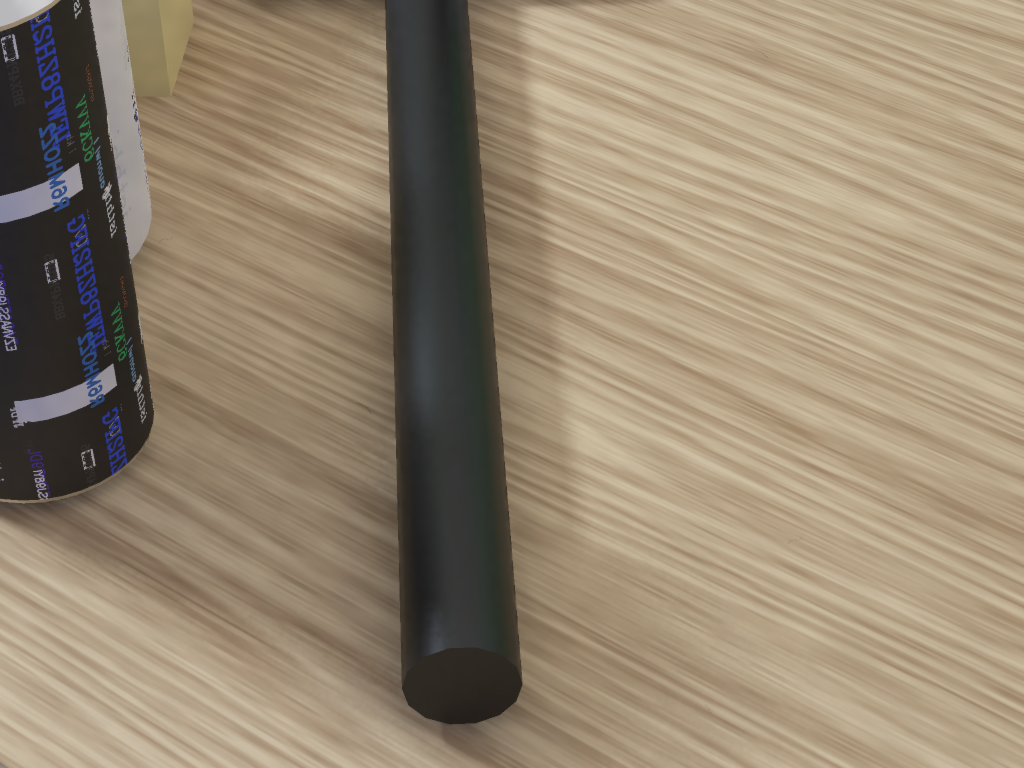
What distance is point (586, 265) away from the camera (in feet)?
1.80

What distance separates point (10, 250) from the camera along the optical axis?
1.406 ft

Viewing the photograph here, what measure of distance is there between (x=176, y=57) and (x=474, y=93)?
0.10 m

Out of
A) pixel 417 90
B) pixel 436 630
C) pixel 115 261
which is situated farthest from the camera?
pixel 417 90

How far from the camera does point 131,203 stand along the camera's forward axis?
53.3 cm

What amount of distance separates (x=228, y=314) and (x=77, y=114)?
0.12m

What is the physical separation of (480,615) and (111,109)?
17.2 cm

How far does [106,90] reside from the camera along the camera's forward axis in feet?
1.66

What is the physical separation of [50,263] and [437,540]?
10.1 centimetres

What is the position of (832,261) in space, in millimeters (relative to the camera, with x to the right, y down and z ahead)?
(86, -33, 550)

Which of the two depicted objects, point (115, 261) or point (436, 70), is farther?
point (436, 70)

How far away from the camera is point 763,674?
444 mm

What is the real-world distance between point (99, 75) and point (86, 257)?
0.129 ft

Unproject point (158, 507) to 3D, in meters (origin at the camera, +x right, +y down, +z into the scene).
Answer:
(-0.083, 0.029, 0.481)

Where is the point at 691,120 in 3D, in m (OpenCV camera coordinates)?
(0.052, -0.077, 0.599)

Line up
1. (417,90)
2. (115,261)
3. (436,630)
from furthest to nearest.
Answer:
(417,90) > (115,261) > (436,630)

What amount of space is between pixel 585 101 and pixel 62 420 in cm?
21.0

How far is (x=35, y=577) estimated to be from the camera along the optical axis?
0.47m

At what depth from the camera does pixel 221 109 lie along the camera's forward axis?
0.60 metres

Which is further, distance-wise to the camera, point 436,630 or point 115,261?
point 115,261

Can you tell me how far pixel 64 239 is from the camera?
434mm

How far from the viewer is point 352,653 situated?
44.8 cm

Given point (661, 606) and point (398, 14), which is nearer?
point (661, 606)
